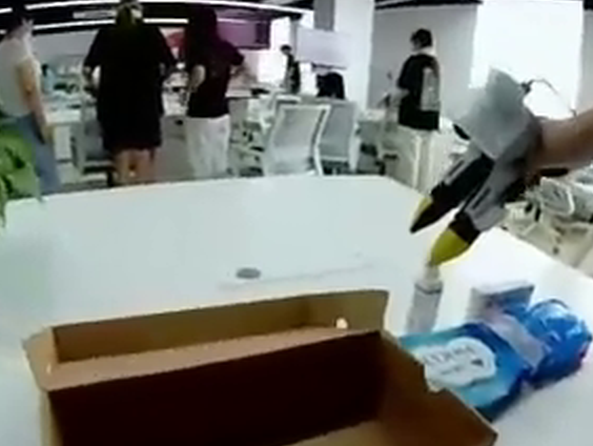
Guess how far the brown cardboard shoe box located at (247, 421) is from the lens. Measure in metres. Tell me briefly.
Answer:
Roughly 0.344 m from the viewpoint.
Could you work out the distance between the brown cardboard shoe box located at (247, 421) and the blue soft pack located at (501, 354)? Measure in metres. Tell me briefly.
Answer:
About 0.298 m, straight-line.
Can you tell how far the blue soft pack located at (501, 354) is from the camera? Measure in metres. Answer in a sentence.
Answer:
It's about 0.452 m away.
